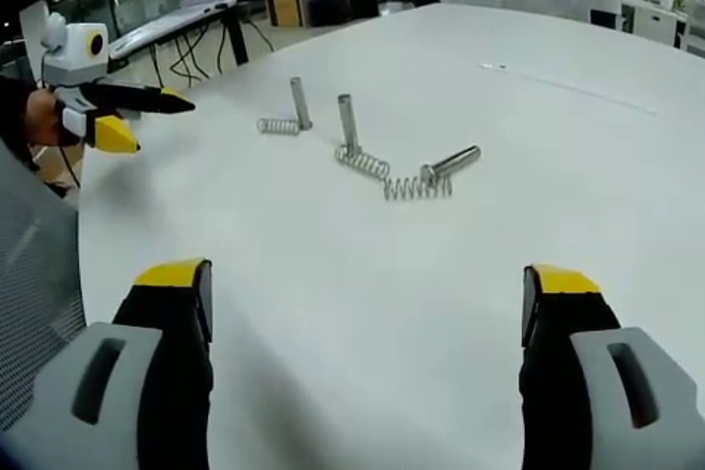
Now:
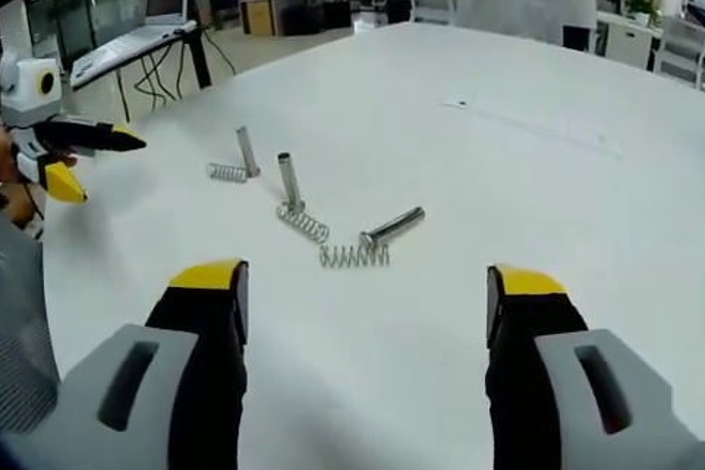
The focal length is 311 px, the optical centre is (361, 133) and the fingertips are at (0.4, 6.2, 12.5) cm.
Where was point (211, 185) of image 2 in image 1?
[262, 139]
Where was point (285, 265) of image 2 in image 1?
[344, 203]
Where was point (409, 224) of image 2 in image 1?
[468, 159]
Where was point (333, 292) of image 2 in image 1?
[397, 221]
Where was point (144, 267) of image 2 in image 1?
[191, 216]
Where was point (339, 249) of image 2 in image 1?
[402, 181]
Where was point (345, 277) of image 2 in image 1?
[406, 208]
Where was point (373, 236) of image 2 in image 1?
[435, 168]
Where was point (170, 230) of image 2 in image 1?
[221, 180]
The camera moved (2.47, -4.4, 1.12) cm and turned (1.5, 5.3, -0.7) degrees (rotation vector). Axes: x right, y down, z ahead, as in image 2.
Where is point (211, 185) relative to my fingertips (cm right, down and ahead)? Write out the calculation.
In image 1: (262, 139)
Lens distortion: too large to triangulate
Depth by eye ≈ 31.5 cm
Right of the camera ≈ -16.7 cm
Down from the camera ≈ 5.7 cm
From the fingertips = (right, down, depth) − fingertips = (-16.7, 5.7, 31.5) − (0.4, 6.2, 12.5) = (-17.1, -0.5, 19.0) cm
Between the fingers? no
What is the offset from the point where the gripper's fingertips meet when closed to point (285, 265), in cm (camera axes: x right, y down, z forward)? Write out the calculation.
In image 1: (344, 203)
Lens distortion: too large to triangulate
Depth by eye ≈ 22.0 cm
Right of the camera ≈ -5.9 cm
Down from the camera ≈ 10.2 cm
From the fingertips = (right, down, depth) − fingertips = (-5.9, 10.2, 22.0) − (0.4, 6.2, 12.5) = (-6.3, 4.0, 9.5) cm
Between the fingers? no
